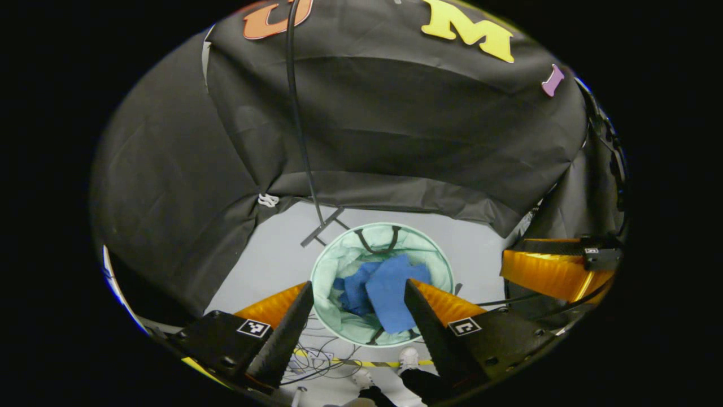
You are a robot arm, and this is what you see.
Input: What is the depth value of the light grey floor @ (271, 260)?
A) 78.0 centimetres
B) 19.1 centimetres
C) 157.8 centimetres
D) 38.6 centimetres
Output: A)
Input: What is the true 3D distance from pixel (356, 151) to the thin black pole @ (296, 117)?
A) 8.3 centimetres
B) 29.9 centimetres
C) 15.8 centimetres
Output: B)
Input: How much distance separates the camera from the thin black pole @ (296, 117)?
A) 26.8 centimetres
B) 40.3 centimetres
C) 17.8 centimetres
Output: B)
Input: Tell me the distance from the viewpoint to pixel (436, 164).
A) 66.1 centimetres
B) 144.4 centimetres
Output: A)
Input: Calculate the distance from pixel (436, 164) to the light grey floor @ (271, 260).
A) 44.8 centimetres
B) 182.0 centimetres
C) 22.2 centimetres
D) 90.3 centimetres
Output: D)
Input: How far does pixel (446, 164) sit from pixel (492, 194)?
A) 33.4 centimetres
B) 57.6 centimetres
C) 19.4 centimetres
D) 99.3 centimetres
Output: A)
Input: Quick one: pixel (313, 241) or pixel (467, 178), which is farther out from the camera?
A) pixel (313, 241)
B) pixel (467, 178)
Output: A)
